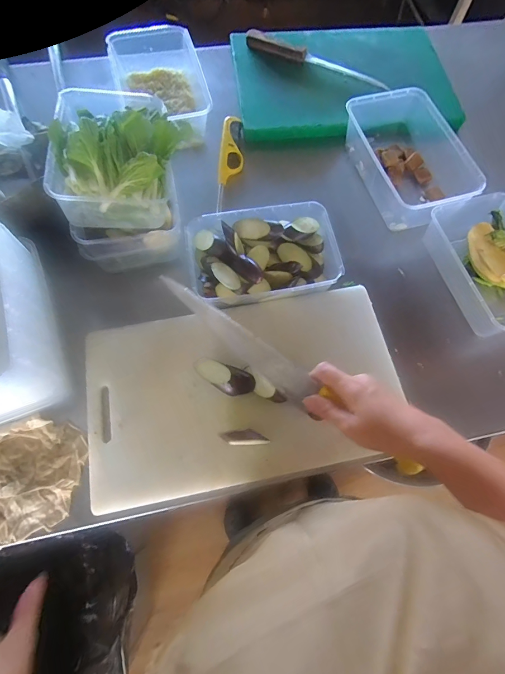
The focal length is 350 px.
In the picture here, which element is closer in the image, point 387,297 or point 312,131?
point 387,297

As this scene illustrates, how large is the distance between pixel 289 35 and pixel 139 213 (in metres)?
0.671

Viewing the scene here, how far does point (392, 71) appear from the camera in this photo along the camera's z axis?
0.778m

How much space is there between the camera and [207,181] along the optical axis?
69.3cm

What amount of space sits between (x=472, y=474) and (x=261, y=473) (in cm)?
23.6

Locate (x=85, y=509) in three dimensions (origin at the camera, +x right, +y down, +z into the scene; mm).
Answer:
(-209, 217, 433)

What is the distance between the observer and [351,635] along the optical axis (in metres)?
0.184

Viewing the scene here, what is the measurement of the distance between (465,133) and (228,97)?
1312 millimetres

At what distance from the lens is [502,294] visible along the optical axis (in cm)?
57.4

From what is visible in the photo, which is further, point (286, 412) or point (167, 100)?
point (167, 100)

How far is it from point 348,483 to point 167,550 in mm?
659

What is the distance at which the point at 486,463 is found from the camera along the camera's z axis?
315 millimetres

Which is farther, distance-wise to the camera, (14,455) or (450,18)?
(450,18)

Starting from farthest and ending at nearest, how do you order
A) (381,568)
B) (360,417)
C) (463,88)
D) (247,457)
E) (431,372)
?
(463,88) → (431,372) → (247,457) → (360,417) → (381,568)

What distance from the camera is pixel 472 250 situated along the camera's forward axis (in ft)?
1.866

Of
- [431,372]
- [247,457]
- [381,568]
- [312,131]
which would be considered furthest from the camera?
[312,131]

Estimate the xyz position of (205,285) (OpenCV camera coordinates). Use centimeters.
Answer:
(-6.9, -7.5, 50.5)

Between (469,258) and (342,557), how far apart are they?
551 mm

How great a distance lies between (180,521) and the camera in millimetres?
1260

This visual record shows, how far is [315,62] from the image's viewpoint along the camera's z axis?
735 mm

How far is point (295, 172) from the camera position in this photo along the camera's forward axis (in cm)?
69.9

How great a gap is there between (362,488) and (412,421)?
0.919 m

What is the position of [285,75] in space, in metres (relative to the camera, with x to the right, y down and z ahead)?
(0.070, -0.560, 0.740)
